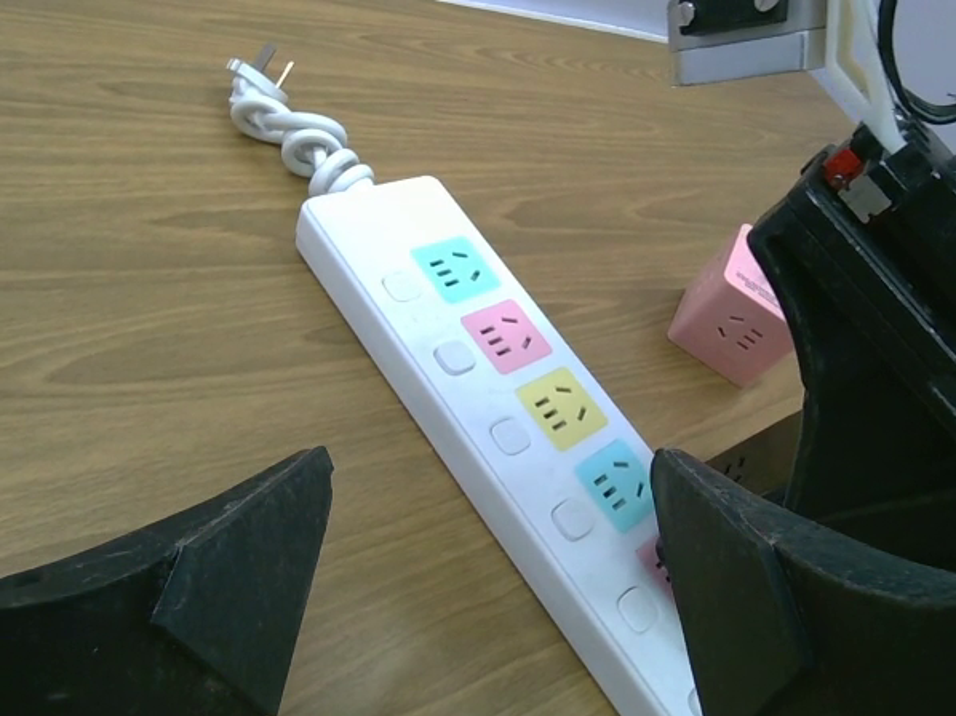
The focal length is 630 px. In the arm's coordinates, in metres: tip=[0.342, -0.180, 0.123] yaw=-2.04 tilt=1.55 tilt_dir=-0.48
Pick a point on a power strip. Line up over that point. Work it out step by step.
Power strip: at (456, 355)
Where the gripper would land: (391, 607)
Gap right in the image ≈ 0.009 m
Gap up in the image ≈ 0.097 m
Image right, in the arm's axes = (cos(yaw), sin(yaw)) = (cos(-2.04), sin(-2.04)) = (-0.452, -0.892)
Image up, in the arm's axes = (-sin(yaw), cos(yaw)) = (0.892, -0.452)
Move = gap right × image right + gap up × image up = 0.009 × (-0.452, -0.892) + 0.097 × (0.892, -0.452) = (0.082, -0.052) m
Goal = tip + move = (0.342, -0.180) + (0.082, -0.052) = (0.424, -0.232) m
Distance to move = √(0.082² + (-0.052)²) = 0.097 m
Lined up before the move (within 0.02 m)? 0.097 ≥ 0.02, so no
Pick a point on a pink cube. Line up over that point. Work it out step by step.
Pink cube: at (728, 312)
Where the gripper would land: (391, 607)
Gap right in the image ≈ 0.157 m
Gap up in the image ≈ 0.165 m
Image right, in the arm's axes = (cos(yaw), sin(yaw)) = (cos(-2.04), sin(-2.04)) = (-0.452, -0.892)
Image up, in the arm's axes = (-sin(yaw), cos(yaw)) = (0.892, -0.452)
Move = gap right × image right + gap up × image up = 0.157 × (-0.452, -0.892) + 0.165 × (0.892, -0.452) = (0.076, -0.215) m
Goal = tip + move = (0.342, -0.180) + (0.076, -0.215) = (0.418, -0.395) m
Distance to move = √(0.076² + (-0.215)²) = 0.228 m
Lined up before the move (within 0.02 m)? 0.228 ≥ 0.02, so no
